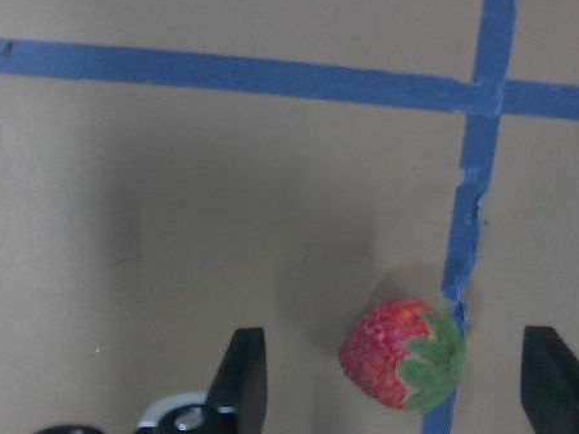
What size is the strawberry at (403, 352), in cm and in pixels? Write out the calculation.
Real span ~ 3.2 cm
Opposite edges: (358, 322), (454, 386)
Span in pixels = sqrt((454 - 358)**2 + (386 - 322)**2) = 115 px
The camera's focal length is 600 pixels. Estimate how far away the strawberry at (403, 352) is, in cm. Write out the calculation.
Depth = focal length * real span / span in pixels = 600 * 3.2 / 115 = 16.7 cm
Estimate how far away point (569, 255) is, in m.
0.18
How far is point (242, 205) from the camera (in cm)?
17.9
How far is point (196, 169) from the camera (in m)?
0.18
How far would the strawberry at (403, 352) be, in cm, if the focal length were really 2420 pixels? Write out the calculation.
Depth = focal length * real span / span in pixels = 2420 * 3.2 / 115 = 67.3 cm
